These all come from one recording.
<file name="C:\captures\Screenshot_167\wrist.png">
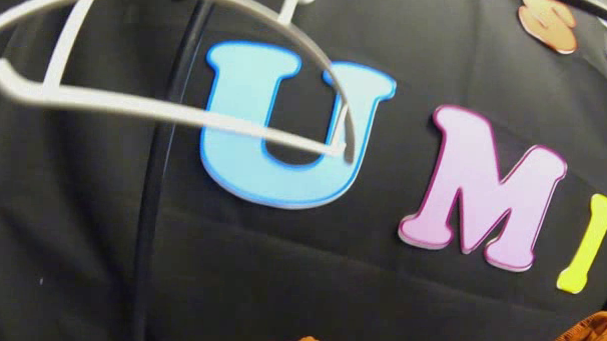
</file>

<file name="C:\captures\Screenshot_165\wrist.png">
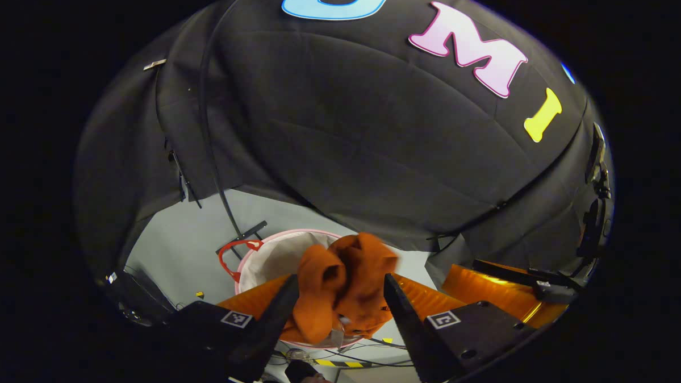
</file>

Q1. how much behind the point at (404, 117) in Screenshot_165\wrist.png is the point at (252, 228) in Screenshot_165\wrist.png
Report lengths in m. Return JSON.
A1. {"value_m": 0.435}

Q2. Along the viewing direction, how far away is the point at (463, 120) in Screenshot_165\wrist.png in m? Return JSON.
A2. {"value_m": 0.413}

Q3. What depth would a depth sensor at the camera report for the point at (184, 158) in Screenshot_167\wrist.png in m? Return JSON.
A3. {"value_m": 0.542}

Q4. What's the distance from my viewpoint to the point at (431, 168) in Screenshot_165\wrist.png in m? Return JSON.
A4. {"value_m": 0.591}

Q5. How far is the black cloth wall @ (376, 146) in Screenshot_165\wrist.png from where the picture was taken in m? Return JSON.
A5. {"value_m": 0.580}

